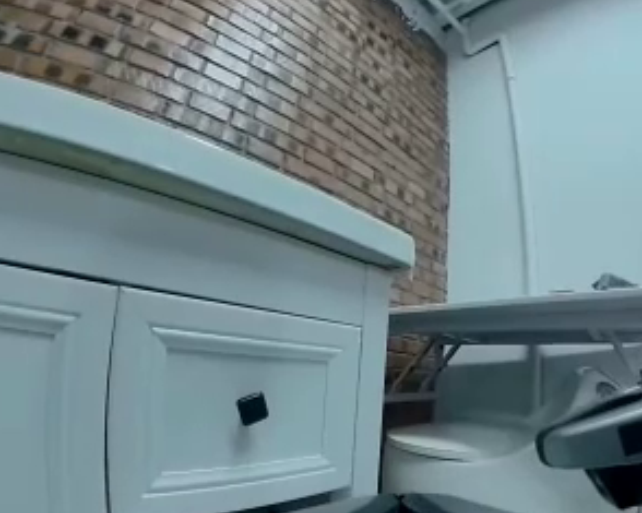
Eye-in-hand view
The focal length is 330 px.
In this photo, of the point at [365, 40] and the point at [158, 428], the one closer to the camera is the point at [158, 428].
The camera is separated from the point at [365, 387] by 416 mm.
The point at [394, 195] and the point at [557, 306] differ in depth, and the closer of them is the point at [557, 306].
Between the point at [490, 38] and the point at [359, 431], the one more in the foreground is the point at [359, 431].
